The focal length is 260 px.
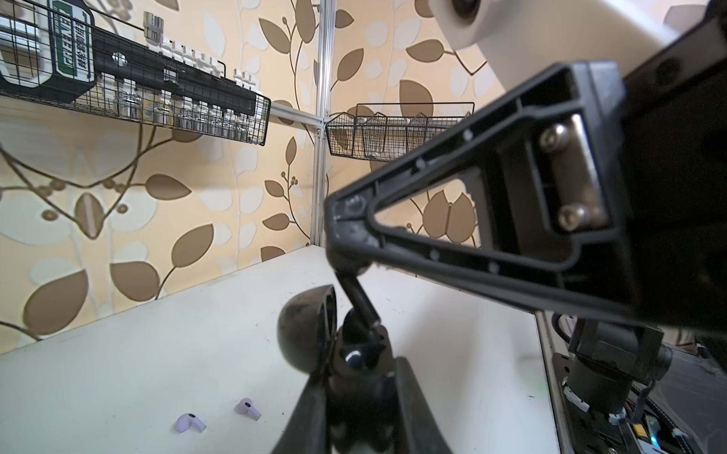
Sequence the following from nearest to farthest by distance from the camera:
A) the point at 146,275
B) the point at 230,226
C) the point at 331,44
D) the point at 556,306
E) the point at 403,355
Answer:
the point at 556,306, the point at 403,355, the point at 146,275, the point at 230,226, the point at 331,44

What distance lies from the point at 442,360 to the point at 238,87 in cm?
57.5

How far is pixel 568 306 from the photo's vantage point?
0.207 ft

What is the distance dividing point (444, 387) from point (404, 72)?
747 mm

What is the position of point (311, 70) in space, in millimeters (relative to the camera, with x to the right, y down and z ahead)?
(-171, -480, 832)

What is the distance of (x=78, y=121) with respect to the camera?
41.1cm

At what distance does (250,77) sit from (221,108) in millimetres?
87

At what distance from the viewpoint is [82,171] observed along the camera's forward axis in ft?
1.40

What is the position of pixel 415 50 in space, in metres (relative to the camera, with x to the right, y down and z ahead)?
(0.147, -0.471, 0.725)

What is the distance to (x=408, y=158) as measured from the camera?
76mm

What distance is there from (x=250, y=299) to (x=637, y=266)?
605 mm

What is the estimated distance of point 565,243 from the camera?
67mm

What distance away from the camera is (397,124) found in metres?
0.75

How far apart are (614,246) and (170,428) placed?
42.4 centimetres

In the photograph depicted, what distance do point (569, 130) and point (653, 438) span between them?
527mm

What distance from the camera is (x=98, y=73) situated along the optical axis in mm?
315

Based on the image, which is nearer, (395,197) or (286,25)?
(395,197)

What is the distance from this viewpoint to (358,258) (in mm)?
75

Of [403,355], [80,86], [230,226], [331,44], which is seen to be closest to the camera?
[80,86]

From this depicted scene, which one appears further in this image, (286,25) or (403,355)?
(286,25)

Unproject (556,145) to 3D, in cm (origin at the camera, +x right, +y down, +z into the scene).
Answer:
(5.2, -2.1, 6.9)

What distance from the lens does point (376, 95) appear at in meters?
0.80

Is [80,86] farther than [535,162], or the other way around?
[80,86]
